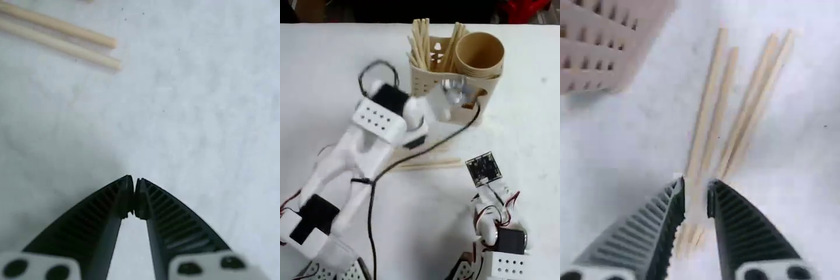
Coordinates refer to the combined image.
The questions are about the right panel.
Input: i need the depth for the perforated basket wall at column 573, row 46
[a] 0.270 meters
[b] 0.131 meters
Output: b
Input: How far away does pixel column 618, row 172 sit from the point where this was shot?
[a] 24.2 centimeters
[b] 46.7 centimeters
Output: a
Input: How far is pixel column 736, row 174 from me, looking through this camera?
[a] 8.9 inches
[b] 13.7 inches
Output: a
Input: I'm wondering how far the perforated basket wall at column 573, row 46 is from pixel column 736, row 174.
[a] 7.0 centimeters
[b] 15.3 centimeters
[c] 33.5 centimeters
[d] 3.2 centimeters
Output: b
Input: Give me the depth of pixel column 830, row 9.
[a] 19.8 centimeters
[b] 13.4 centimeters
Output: a
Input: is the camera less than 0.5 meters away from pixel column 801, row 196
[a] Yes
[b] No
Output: a
